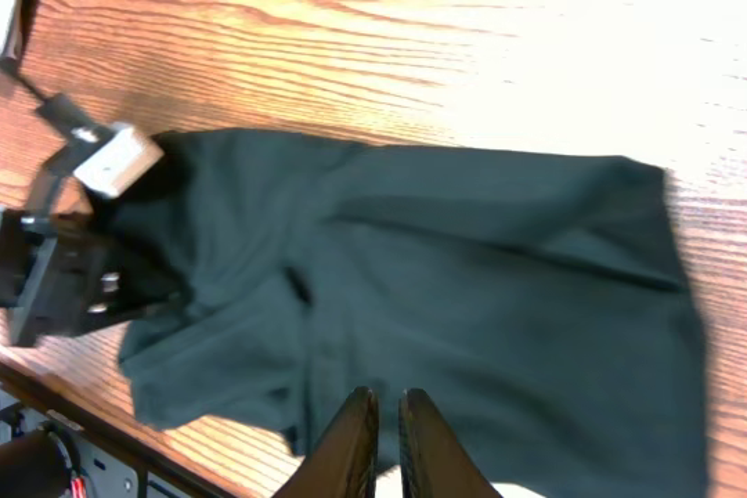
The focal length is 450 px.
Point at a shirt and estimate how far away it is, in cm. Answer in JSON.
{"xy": [487, 263], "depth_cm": 24.9}
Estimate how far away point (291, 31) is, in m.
0.283
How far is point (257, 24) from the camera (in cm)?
29.2
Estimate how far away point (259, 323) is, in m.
0.315
